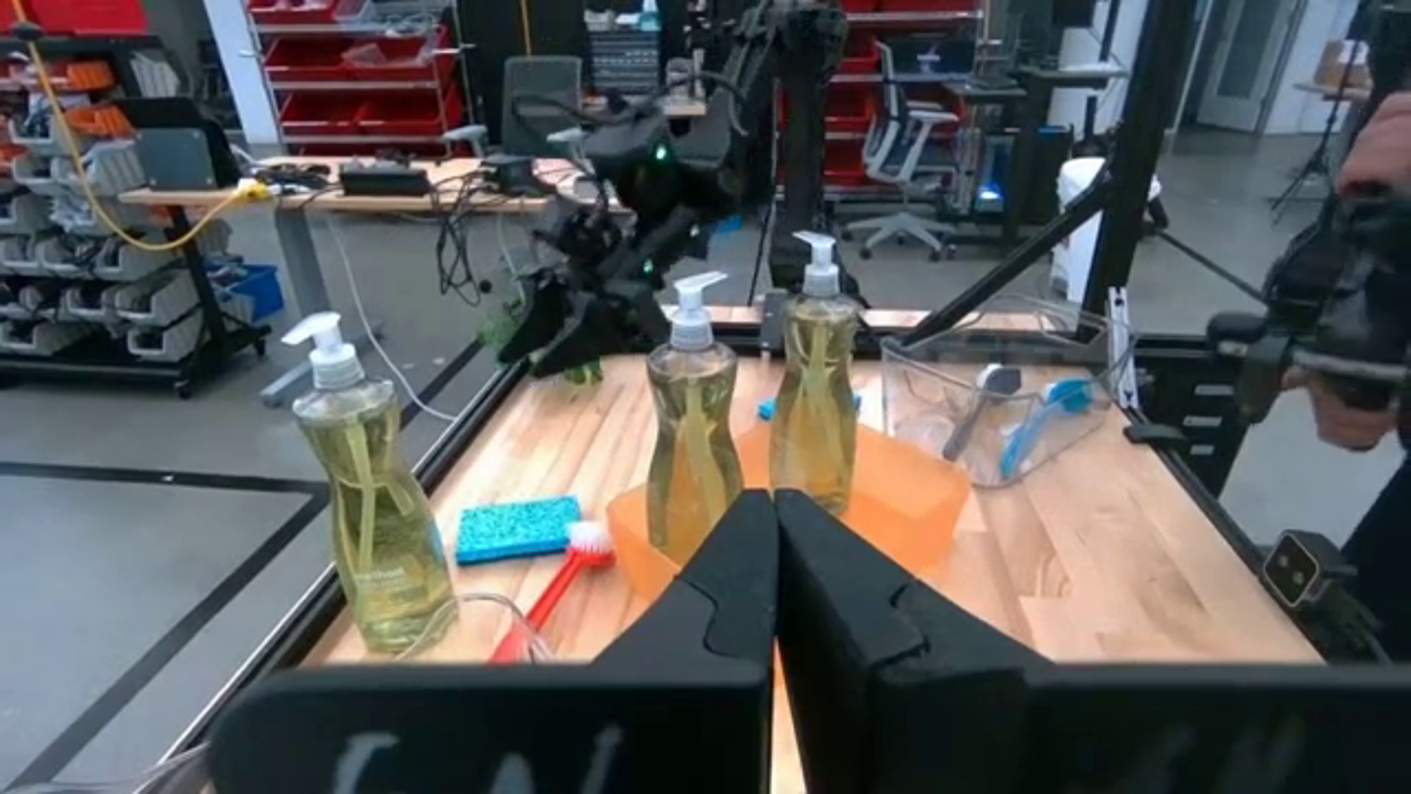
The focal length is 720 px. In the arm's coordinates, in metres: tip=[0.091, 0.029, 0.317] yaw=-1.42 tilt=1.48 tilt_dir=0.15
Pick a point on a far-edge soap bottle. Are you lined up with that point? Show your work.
Far-edge soap bottle: at (693, 477)
Where the gripper would land if lowered vertically: below the picture
Gap right in the picture ≈ -0.024 m
Gap up in the picture ≈ 0.335 m
Picture right, in the arm's axes = (cos(yaw), sin(yaw)) = (cos(-1.42), sin(-1.42)) = (0.150, -0.989)
Picture up, in the arm's axes = (-sin(yaw), cos(yaw)) = (0.989, 0.150)
Move = gap right × picture right + gap up × picture up = -0.024 × (0.150, -0.989) + 0.335 × (0.989, 0.150) = (0.328, 0.074) m
Goal = tip + move = (0.091, 0.029) + (0.328, 0.074) = (0.419, 0.103) m
Length of the move = √(0.328² + 0.074²) = 0.336 m
Lined up (within 0.02 m)? 0.336 ≥ 0.02, so no
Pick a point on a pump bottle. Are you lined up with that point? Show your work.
Pump bottle: at (389, 554)
Where the gripper would land if lowered vertically: below the picture
Gap right in the picture ≈ -0.232 m
Gap up in the picture ≈ 0.303 m
Picture right, in the arm's axes = (cos(yaw), sin(yaw)) = (cos(-1.42), sin(-1.42)) = (0.150, -0.989)
Picture up, in the arm's axes = (-sin(yaw), cos(yaw)) = (0.989, 0.150)
Move = gap right × picture right + gap up × picture up = -0.232 × (0.150, -0.989) + 0.303 × (0.989, 0.150) = (0.265, 0.275) m
Goal = tip + move = (0.091, 0.029) + (0.265, 0.275) = (0.356, 0.304) m
Length of the move = √(0.265² + 0.275²) = 0.382 m
Lined up (within 0.02 m)? 0.382 ≥ 0.02, so no
